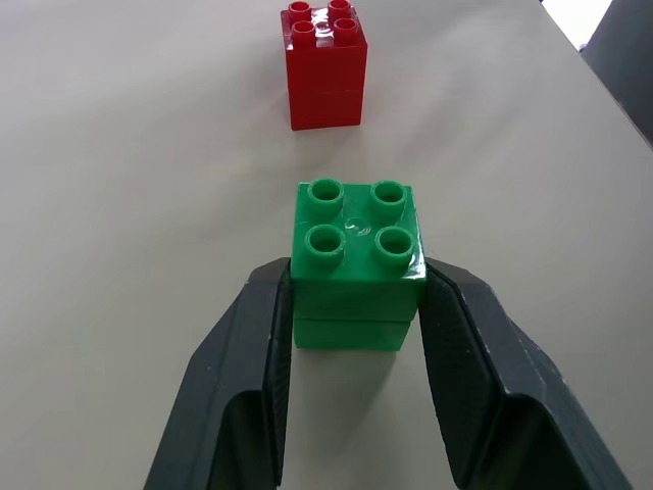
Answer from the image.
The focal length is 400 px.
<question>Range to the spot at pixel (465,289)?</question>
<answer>I'd say 2.9 inches.</answer>
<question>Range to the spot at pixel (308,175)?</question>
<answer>I'd say 6.4 inches.</answer>
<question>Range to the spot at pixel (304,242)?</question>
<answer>I'd say 3.5 inches.</answer>
